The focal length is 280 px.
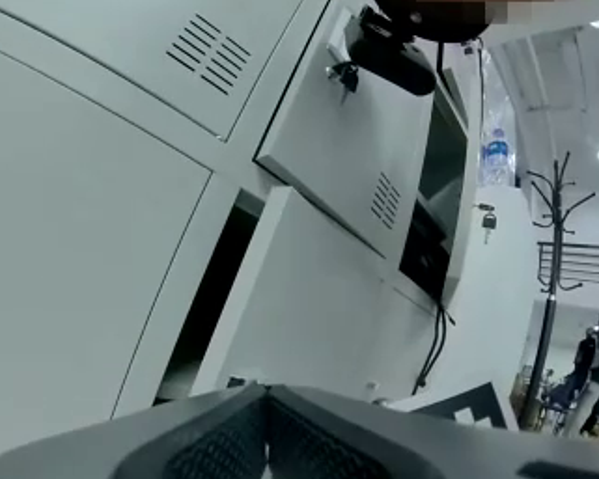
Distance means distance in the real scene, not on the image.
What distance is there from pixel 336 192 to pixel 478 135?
1.058ft

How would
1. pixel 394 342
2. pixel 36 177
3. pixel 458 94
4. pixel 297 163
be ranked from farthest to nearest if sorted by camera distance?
pixel 458 94 → pixel 394 342 → pixel 297 163 → pixel 36 177

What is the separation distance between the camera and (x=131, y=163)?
0.601 ft

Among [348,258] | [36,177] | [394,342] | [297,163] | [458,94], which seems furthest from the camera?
[458,94]

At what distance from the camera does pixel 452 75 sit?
21.31 inches

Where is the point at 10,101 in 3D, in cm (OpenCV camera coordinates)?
(-19.2, -9.9, 12.2)

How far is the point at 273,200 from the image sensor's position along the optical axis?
0.278 meters

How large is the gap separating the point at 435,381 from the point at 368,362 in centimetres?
30.2

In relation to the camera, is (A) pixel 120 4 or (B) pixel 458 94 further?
(B) pixel 458 94

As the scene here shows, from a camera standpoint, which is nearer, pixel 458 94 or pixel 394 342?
pixel 394 342

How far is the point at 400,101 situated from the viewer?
1.378 ft

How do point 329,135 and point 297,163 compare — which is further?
point 329,135

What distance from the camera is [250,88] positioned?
249 mm

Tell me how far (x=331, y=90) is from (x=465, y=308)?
55.6 centimetres

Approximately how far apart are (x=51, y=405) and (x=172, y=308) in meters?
0.124

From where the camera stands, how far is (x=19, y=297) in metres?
0.133

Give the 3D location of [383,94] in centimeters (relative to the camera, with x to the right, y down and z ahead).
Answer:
(12.5, -20.9, 38.4)

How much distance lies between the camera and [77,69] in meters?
0.151

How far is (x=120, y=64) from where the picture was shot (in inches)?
6.75

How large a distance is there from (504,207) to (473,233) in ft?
0.335

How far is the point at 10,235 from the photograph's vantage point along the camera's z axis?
129 mm

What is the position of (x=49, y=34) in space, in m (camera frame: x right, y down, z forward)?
(-0.176, -0.157, 0.133)

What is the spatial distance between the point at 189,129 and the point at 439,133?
2.089ft
